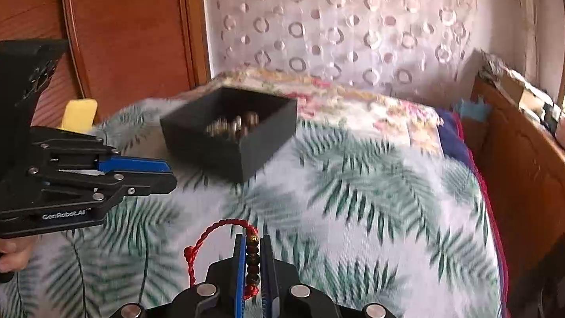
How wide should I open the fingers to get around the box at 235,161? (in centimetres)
I'd estimate 15.4 centimetres.
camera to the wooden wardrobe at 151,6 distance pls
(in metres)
It's about 0.889 metres away.
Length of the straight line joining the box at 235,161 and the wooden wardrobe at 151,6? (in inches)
Roughly 46.2 inches in a straight line.
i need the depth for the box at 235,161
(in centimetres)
Close to 24.2 centimetres.
